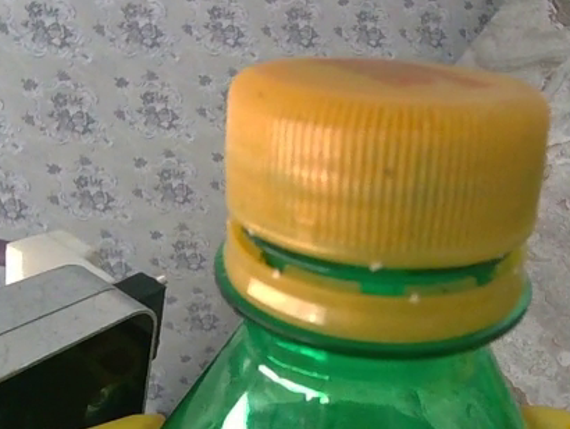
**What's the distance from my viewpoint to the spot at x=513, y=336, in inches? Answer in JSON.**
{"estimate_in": 14.4}

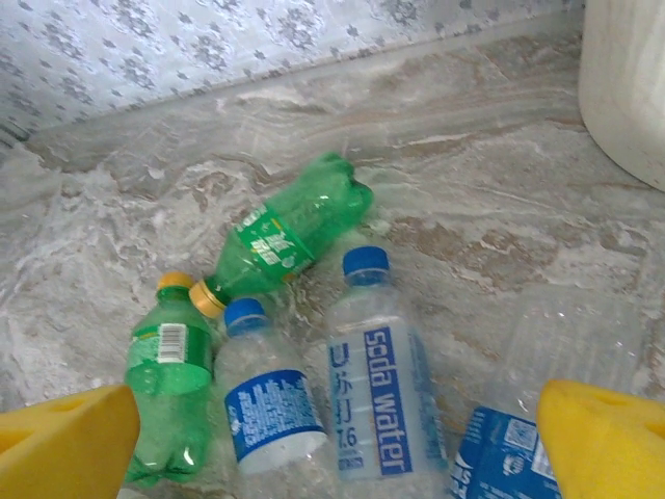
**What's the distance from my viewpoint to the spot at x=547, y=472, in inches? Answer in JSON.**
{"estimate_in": 6.8}

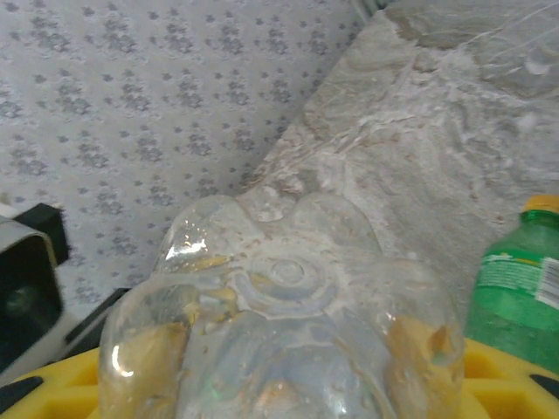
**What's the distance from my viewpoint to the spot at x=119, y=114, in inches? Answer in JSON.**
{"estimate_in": 20.9}

